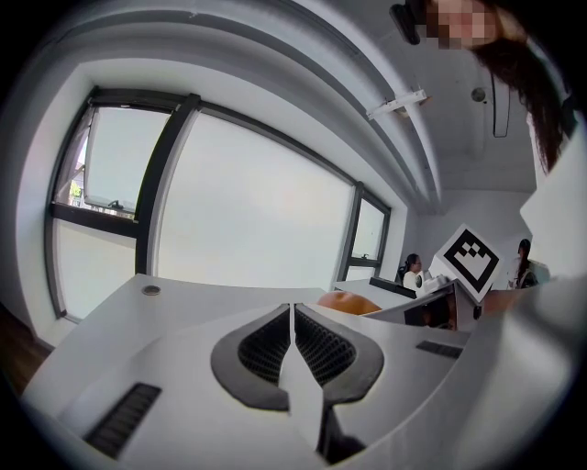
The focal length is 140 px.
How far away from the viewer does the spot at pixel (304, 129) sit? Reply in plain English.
Maybe 81.3 cm.
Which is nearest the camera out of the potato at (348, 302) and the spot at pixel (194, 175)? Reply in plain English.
The potato at (348, 302).
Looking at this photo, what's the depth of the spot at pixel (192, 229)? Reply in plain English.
Roughly 73.6 cm.
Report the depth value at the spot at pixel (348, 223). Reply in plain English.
The spot at pixel (348, 223) sits about 140.1 cm away.
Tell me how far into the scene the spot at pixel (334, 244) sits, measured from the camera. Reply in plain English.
Around 136.9 cm.
